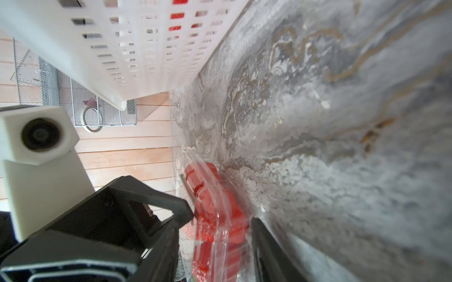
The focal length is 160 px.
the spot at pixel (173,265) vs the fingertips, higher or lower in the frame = lower
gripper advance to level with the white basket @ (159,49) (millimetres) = 74
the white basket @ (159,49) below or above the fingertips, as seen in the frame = above
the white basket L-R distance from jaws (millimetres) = 45 left
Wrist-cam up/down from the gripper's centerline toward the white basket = up
